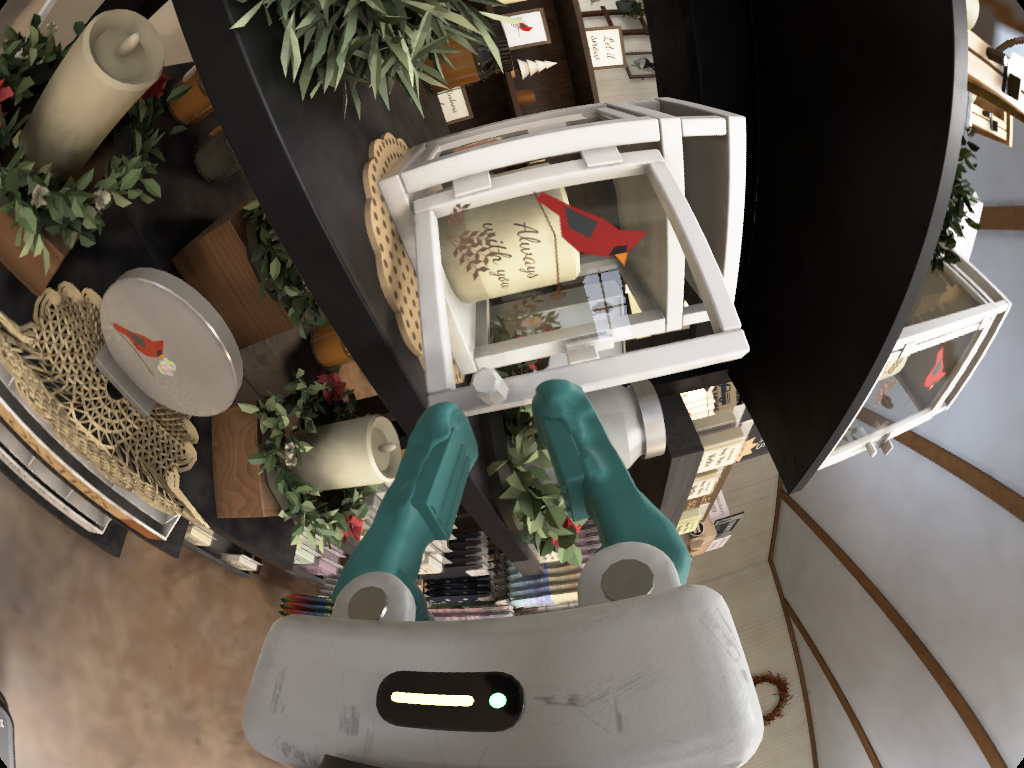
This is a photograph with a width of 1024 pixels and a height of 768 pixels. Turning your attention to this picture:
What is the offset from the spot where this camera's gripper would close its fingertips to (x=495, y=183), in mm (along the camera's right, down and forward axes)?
(-5, -104, 36)

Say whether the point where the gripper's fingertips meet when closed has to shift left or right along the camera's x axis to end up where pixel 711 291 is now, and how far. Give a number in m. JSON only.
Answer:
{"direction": "right", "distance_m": 0.079}

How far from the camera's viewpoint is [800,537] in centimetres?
272.4

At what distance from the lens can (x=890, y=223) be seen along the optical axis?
0.137 metres

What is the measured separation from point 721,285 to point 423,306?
0.118 metres

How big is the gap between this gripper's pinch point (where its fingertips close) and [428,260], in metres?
0.079

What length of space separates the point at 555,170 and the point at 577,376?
9.8cm

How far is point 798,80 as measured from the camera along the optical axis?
158 millimetres

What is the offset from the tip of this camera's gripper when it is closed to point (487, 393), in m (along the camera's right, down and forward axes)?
(-0.005, -0.009, -0.004)

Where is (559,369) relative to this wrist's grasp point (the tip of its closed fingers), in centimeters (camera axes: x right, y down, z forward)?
(1.9, -1.7, 1.0)

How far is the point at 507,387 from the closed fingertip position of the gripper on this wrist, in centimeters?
1.4

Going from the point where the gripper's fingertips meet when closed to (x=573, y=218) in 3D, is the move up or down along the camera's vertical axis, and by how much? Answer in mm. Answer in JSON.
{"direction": "up", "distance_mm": 82}

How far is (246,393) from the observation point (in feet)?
1.348

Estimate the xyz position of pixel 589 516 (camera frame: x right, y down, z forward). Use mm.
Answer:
(19, 33, 89)

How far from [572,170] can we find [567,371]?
9.6 centimetres

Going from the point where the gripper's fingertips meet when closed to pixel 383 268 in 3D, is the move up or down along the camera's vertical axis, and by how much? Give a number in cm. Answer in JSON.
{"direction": "up", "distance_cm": 6.2}

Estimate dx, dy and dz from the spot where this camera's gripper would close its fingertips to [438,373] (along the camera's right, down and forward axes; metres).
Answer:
(-0.025, -0.016, 0.018)

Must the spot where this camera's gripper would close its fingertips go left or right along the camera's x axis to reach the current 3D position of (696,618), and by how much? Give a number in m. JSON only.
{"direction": "right", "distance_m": 0.025}

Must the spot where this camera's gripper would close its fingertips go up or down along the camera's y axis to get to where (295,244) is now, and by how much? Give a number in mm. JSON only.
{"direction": "up", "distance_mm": 62}

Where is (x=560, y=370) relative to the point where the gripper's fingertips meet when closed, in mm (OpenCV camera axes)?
(19, -17, 10)
